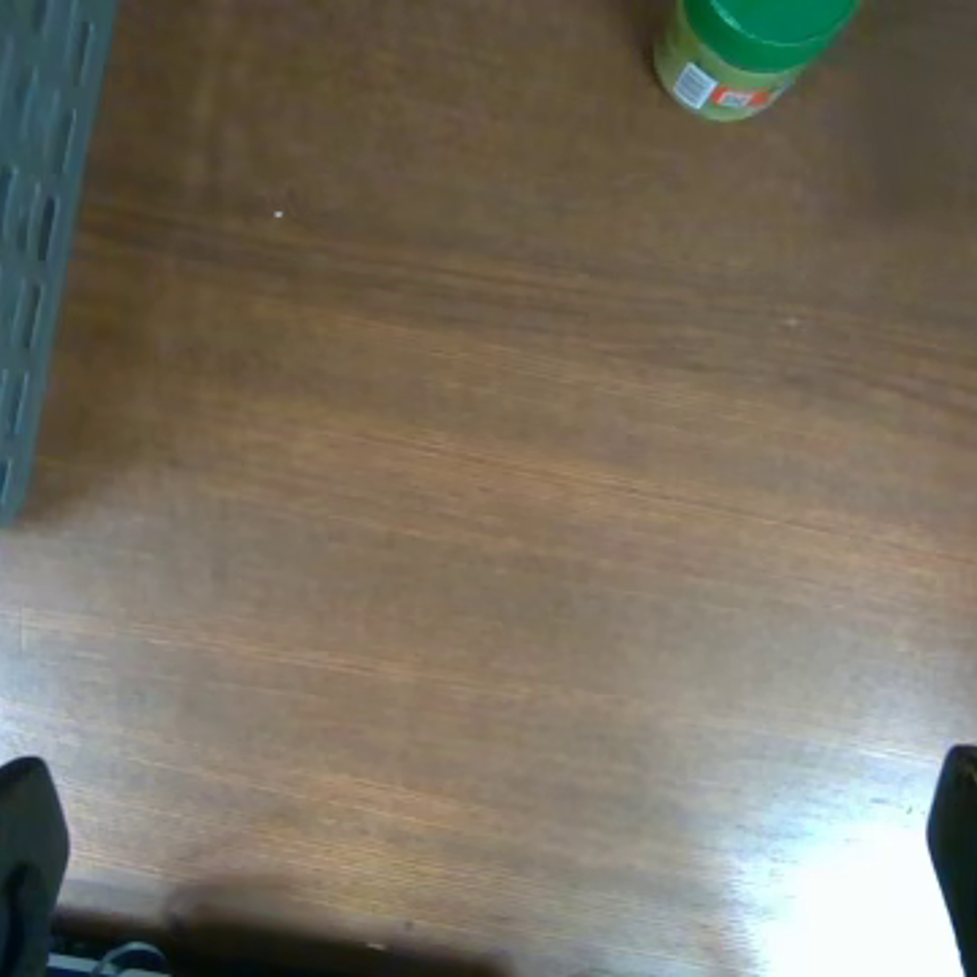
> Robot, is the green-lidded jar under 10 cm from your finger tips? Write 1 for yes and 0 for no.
0
